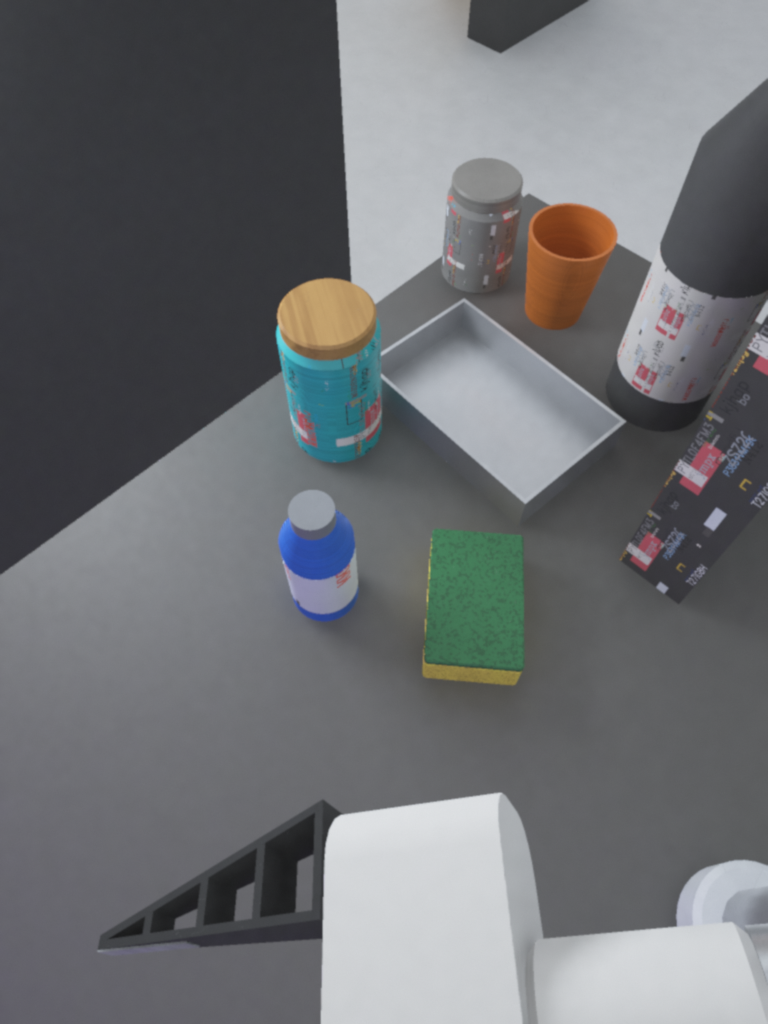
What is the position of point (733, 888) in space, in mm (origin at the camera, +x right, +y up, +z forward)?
(207, -222, 429)

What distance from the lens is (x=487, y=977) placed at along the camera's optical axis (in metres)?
0.194

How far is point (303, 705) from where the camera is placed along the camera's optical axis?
52.1cm

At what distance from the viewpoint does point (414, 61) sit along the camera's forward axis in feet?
7.393

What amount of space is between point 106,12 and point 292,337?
0.430 meters

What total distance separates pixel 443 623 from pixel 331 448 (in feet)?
0.596

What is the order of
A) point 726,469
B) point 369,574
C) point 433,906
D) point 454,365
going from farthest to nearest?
point 454,365 > point 369,574 > point 726,469 > point 433,906

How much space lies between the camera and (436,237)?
1.833 metres

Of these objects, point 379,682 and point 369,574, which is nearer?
point 379,682

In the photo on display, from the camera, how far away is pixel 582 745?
19.90 inches

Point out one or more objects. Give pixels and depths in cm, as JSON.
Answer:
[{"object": "sponge", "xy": [475, 607], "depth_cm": 51.9}]

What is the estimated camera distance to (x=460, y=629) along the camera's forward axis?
1.675 ft

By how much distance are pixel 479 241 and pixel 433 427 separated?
0.196 m

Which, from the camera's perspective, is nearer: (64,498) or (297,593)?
(297,593)

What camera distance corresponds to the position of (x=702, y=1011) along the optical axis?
17.9 cm

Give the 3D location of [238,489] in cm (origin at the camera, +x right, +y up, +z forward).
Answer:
(-12.3, 1.9, 61.5)

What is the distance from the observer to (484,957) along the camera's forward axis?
0.197 metres

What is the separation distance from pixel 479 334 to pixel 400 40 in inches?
82.90
